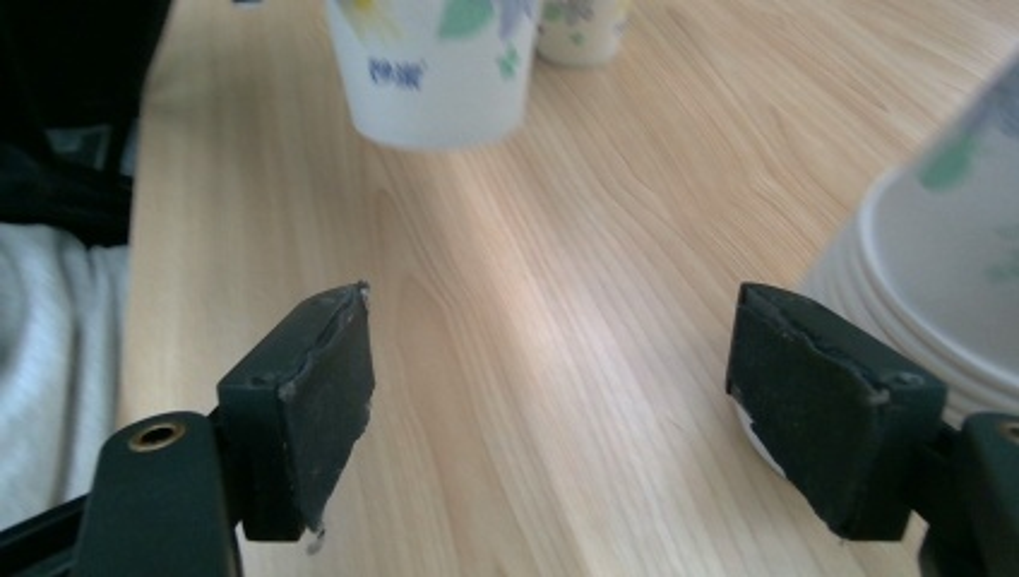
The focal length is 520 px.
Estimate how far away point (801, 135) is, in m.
0.282
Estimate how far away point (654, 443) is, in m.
0.193
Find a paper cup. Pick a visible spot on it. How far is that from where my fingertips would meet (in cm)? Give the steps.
Where the fingertips would meet: pixel (549, 328), depth ≈ 11.2 cm
Paper cup: pixel (433, 54), depth ≈ 12.5 cm
Forward = object depth - fingertip depth = 12.5 - 11.2 = 1.3 cm
Right of the fingertips ≈ -2.7 cm
Down from the fingertips ≈ -6.5 cm
Distance = √(forward² + right² + down²) = √(1.3² + (-2.7)² + (-6.5)²) = 7.2 cm
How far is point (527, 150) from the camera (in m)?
0.282
